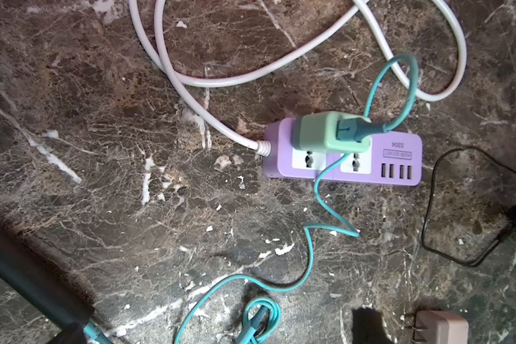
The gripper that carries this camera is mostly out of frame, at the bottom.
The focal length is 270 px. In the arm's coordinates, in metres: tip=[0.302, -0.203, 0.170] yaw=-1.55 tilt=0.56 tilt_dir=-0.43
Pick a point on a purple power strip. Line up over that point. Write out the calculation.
Purple power strip: at (401, 156)
Where the gripper would land: (173, 249)
Error right in the image: about 0.220 m
Error up in the image: about 0.078 m
Image right, in the arm's axes = (cos(yaw), sin(yaw)) = (cos(-1.55), sin(-1.55)) = (0.021, -1.000)
Image up, in the arm's axes = (-sin(yaw), cos(yaw)) = (1.000, 0.021)
Move = error right * image right + error up * image up = 0.220 * (0.021, -1.000) + 0.078 * (1.000, 0.021) = (0.083, -0.218) m
New position = tip + move = (0.302, -0.203) + (0.083, -0.218) = (0.385, -0.421) m
Distance to move = sqrt(0.083^2 + (-0.218)^2) = 0.233 m
Already lined up (within 0.02 m)? 0.233 >= 0.02, so no
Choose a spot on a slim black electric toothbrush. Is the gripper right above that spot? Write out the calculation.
Slim black electric toothbrush: at (3, 249)
Where the gripper would land: (173, 249)
Error right in the image: about -0.123 m
Error up in the image: about 0.010 m
Image right, in the arm's axes = (cos(yaw), sin(yaw)) = (cos(-1.55), sin(-1.55)) = (0.021, -1.000)
Image up, in the arm's axes = (-sin(yaw), cos(yaw)) = (1.000, 0.021)
Move = error right * image right + error up * image up = -0.123 * (0.021, -1.000) + 0.010 * (1.000, 0.021) = (0.007, 0.123) m
New position = tip + move = (0.302, -0.203) + (0.007, 0.123) = (0.309, -0.080) m
Distance to move = sqrt(0.007^2 + 0.123^2) = 0.123 m
Lined up (within 0.02 m)? 0.123 >= 0.02, so no
